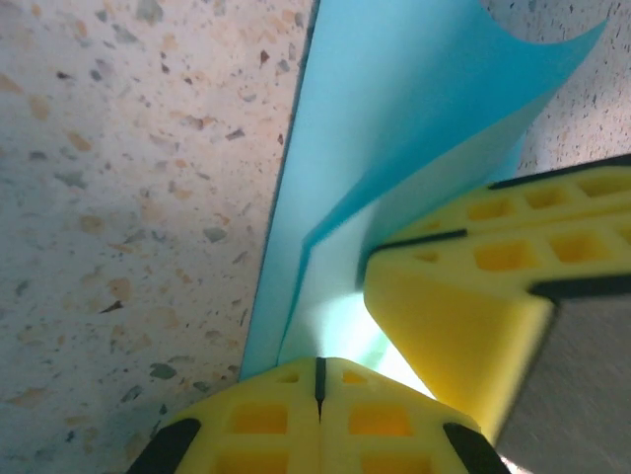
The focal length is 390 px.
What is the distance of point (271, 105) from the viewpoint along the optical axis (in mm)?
69

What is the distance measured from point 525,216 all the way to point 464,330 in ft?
0.099

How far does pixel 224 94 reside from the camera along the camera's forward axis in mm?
63

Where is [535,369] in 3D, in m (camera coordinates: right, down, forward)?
(0.035, 0.021, 0.061)

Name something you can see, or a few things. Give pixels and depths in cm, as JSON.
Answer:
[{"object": "paper", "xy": [394, 129], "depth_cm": 9.0}]

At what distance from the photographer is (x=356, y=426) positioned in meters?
0.069

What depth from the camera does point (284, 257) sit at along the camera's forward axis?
0.260 ft

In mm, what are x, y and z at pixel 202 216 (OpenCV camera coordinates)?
(-19, -3, 66)

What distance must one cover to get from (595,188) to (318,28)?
0.070m

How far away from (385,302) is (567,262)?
0.035m

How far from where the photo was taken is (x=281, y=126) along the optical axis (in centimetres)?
7.1

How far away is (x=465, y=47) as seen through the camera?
9.8cm

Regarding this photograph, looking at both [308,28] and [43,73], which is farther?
[308,28]

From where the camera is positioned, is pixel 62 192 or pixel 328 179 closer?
pixel 62 192

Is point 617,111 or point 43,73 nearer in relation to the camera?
point 43,73

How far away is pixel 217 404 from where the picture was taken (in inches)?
2.64

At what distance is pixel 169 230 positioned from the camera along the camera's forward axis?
0.063 metres

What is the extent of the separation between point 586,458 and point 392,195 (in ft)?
0.207
